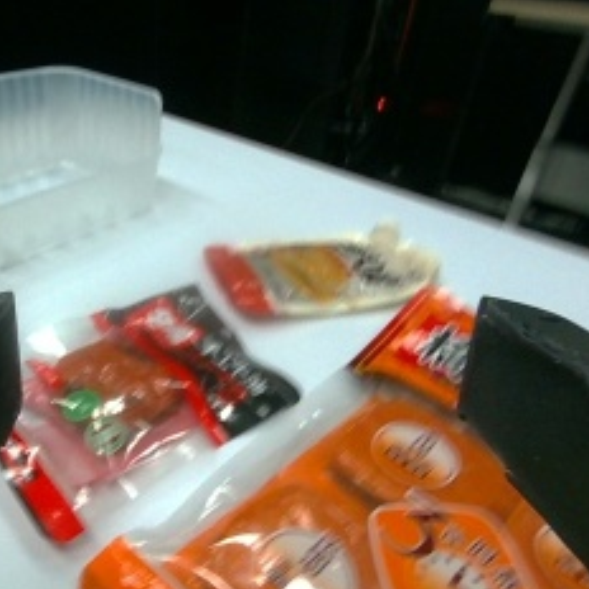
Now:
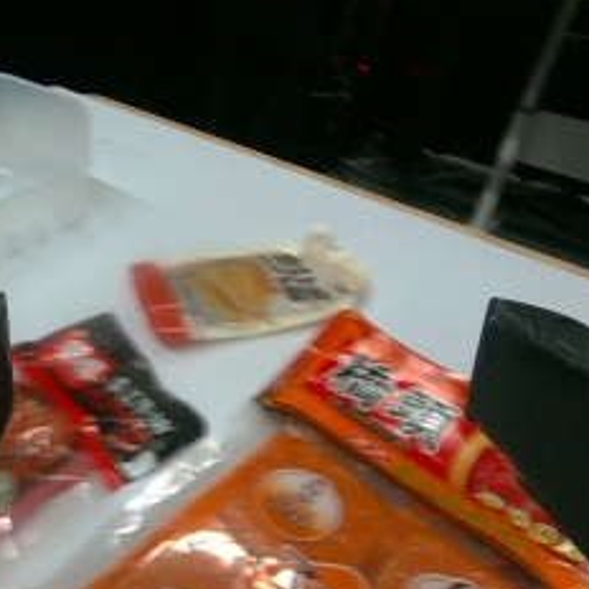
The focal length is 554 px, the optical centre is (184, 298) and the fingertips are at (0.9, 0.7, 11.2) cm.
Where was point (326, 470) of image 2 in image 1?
[435, 426]
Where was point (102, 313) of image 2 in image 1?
[188, 285]
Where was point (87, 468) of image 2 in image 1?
[193, 421]
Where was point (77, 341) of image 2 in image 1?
[166, 309]
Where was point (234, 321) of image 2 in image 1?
[314, 299]
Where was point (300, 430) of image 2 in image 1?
[400, 392]
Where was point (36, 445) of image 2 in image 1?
[142, 397]
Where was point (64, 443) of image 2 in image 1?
[169, 397]
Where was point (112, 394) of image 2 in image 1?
[207, 357]
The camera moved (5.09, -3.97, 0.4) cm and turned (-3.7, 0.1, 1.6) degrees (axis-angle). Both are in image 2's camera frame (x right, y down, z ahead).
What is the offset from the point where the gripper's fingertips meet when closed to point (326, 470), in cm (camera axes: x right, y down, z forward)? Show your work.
Match in image 1: (435, 426)
Lens distortion: small
Without the rotation = (435, 426) rotated by (3.7, -0.1, -1.6) degrees = (434, 382)
Shift in x = 434 - 326 = 108 px
Pixels from centre = 434 - 184 = 250 px
Depth = (focal length · move right - pixels from centre · move ahead) / shift = (554 · 5.09 - 250 · 0.4) / 108 = (2819.86 - 100) / 108 = 2719.86 / 108 = 25.2 cm
Right of the camera = (x - centre x) · depth / focal length = (326 - 184) · 25.2 / 554 = 6.5 cm
Down from the camera = (y - centre y) · depth / focal length = (470 - 298) · 25.2 / 554 = 7.8 cm
From the fingertips = (right, down, depth) - fingertips = (6.5, 7.8, 25.2) - (0.9, 0.7, 11.2) = (5.6, 7.1, 14.0) cm
Between the fingers? no
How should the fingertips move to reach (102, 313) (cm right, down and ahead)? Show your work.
Match in image 1: (188, 285)
Lens distortion: small
Without the rotation = (188, 285) rotated by (3.7, -0.1, -1.6) degrees = (186, 249)
Shift in x = 186 - 102 = 84 px
Pixels from centre = 186 - 184 = 2 px
Depth = (focal length · move right - pixels from centre · move ahead) / shift = (554 · 5.09 - 2 · 0.4) / 84 = (2819.86 - 0.8) / 84 = 2819.06 / 84 = 33.6 cm
Right of the camera = (x - centre x) · depth / focal length = (102 - 184) · 33.6 / 554 = -5.0 cm
Down from the camera = (y - centre y) · depth / focal length = (313 - 298) · 33.6 / 554 = 0.9 cm
From the fingertips = (right, down, depth) - fingertips = (-5.0, 0.9, 33.6) - (0.9, 0.7, 11.2) = (-5.9, 0.2, 22.4) cm
Between the fingers? no
